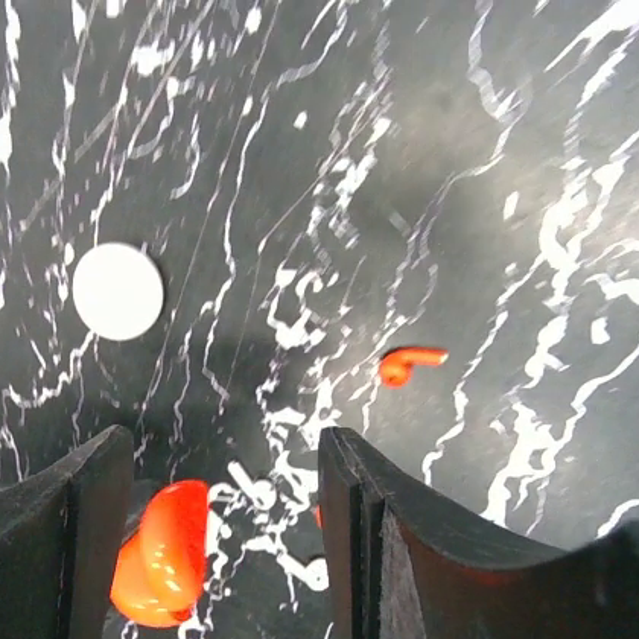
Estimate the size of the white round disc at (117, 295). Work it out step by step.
Real size ≈ 5.1 cm
Opposite edges: (117, 244), (117, 340)
Size in the image = 340 − 244 = 96 px
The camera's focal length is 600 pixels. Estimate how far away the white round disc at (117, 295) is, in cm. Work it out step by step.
Depth = focal length × real size / size in the image = 600 × 5.1 / 96 = 31.9 cm
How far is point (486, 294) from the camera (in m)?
0.277
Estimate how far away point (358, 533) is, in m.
0.099
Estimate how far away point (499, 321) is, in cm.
27.8
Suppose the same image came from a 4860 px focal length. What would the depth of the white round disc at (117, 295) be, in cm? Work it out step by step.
Depth = focal length × real size / size in the image = 4860 × 5.1 / 96 = 258.2 cm
